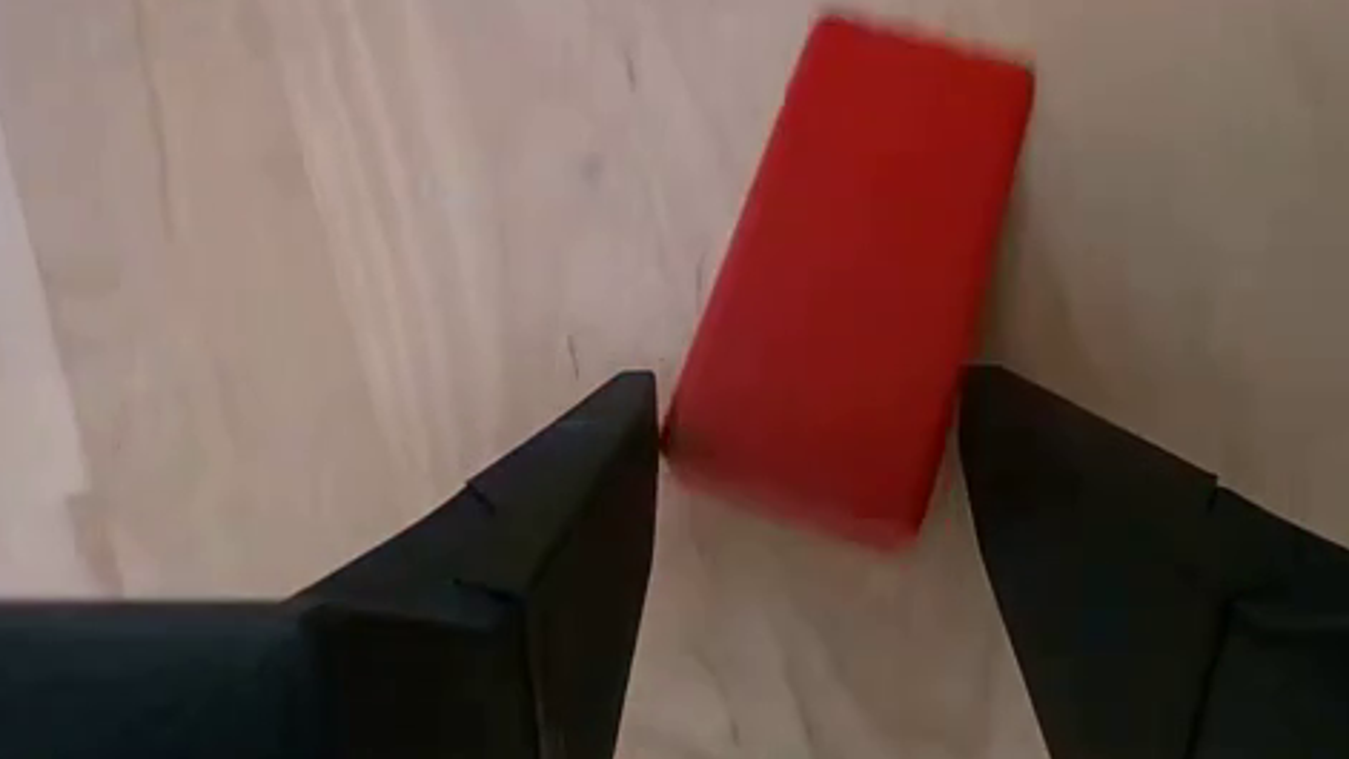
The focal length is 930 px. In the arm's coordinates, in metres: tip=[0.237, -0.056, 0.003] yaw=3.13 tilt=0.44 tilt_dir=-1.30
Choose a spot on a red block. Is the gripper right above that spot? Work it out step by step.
Red block: pixel (846, 262)
Going straight down, the gripper lands at: (809, 427)
Gap right in the image ≈ 0.005 m
Gap up in the image ≈ 0.019 m
Image right, in the arm's axes = (cos(yaw), sin(yaw)) = (cos(3.13), sin(3.13)) = (-1.000, 0.012)
Image up, in the arm's axes = (-sin(yaw), cos(yaw)) = (-0.012, -1.000)
Move = gap right · image right + gap up · image up = 0.005 · (-1.000, 0.012) + 0.019 · (-0.012, -1.000) = (-0.005, -0.019) m
New position = tip + move = (0.237, -0.056) + (-0.005, -0.019) = (0.232, -0.075) m
Distance to move = √((-0.005)² + (-0.019)²) = 0.01965 m
Lined up (within 0.02 m)? 0.01965 < 0.02, so yes
